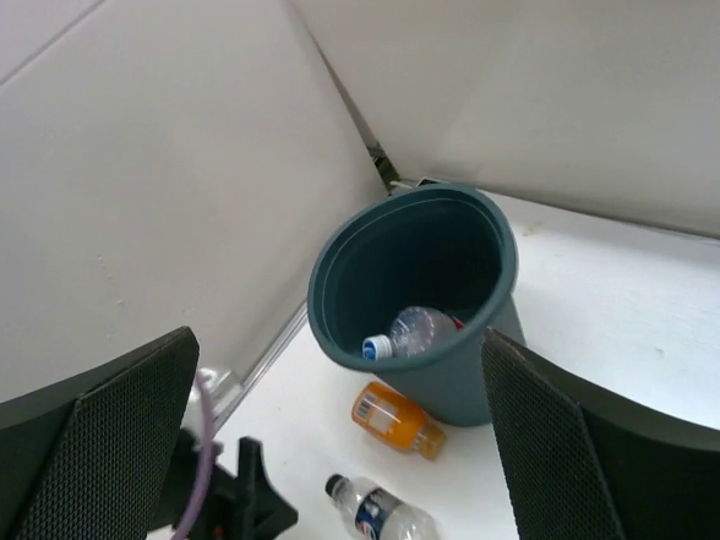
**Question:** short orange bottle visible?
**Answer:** yep

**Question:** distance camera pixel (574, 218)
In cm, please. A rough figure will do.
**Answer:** 74

